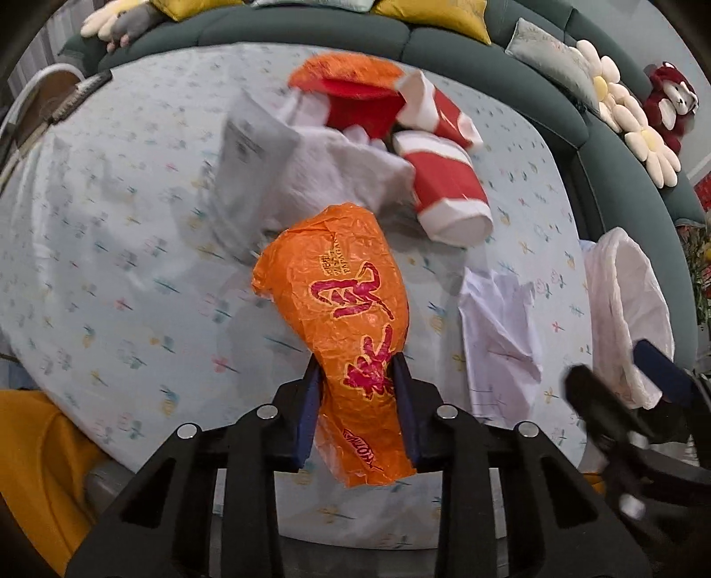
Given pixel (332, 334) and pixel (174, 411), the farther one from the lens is pixel (174, 411).
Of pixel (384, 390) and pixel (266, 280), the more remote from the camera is pixel (266, 280).
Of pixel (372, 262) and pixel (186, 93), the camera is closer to pixel (372, 262).
